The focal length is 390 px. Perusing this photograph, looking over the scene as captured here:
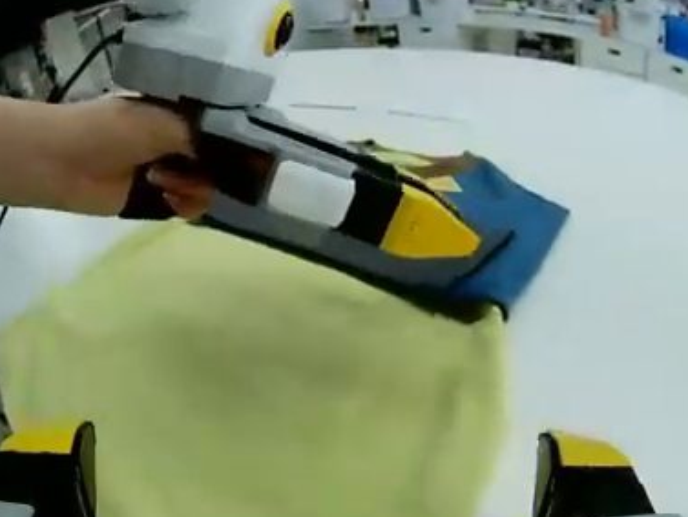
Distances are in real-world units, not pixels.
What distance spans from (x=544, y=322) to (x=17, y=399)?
1.167 feet

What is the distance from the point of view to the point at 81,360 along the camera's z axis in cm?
21.8

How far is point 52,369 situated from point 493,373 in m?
0.287

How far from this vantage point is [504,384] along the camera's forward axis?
0.179 metres

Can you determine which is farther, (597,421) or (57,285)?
(57,285)

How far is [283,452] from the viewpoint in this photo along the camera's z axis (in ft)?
0.544

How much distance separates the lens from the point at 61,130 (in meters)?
0.129

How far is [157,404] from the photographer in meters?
0.190

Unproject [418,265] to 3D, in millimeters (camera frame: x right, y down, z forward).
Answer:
(49, 5, 251)

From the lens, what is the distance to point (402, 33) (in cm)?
219.9

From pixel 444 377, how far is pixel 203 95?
0.568 ft

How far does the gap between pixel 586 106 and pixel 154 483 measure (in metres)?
0.725

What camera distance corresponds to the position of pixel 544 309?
216mm

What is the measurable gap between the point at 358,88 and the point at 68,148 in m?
0.632

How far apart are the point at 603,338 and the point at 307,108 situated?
1.829ft

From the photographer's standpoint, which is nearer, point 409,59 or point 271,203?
point 271,203

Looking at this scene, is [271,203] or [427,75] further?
[427,75]

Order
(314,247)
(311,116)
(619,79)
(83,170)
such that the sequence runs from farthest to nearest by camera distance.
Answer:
(619,79) > (311,116) > (314,247) > (83,170)

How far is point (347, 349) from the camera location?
213 mm

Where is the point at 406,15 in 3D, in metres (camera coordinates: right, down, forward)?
(0.440, -1.580, 2.159)

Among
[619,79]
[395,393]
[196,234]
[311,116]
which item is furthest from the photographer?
[619,79]

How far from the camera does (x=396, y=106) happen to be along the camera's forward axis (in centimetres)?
56.2

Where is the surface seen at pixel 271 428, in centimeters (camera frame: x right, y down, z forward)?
(-3.5, 8.4, 17.7)
